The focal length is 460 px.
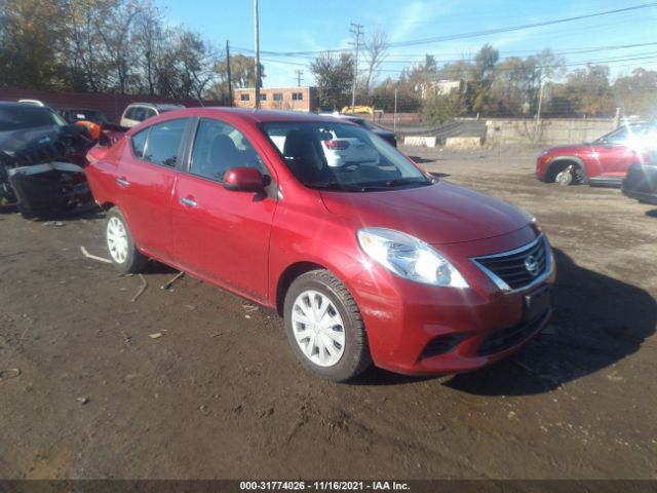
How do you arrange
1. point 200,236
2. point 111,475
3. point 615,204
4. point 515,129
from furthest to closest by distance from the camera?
point 515,129
point 615,204
point 200,236
point 111,475

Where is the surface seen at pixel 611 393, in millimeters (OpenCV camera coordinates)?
(1784, 929, 2926)

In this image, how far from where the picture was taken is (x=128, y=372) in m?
3.06

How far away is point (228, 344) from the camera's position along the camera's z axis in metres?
3.47

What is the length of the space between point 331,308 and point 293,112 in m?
2.13

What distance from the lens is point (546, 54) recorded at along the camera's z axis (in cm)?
3750

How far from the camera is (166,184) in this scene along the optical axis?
13.0ft

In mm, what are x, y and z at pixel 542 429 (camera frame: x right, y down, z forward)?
(1191, 1020, 2580)

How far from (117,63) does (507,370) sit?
36.4 meters

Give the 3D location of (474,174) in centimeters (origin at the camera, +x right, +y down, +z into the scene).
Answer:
(449, -222, 1423)

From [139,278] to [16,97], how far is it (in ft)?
81.1

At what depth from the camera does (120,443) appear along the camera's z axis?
2.41 metres

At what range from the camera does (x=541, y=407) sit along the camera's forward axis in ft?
9.11

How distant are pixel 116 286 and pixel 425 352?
3.30m

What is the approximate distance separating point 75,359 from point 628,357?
154 inches

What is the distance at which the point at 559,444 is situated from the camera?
97.1 inches

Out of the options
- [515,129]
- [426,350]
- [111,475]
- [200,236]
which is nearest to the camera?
[111,475]

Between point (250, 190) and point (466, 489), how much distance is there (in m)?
2.15

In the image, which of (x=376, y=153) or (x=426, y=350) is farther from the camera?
(x=376, y=153)

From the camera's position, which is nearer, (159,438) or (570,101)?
(159,438)

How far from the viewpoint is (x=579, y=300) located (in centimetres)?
437

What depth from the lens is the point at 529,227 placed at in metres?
3.18
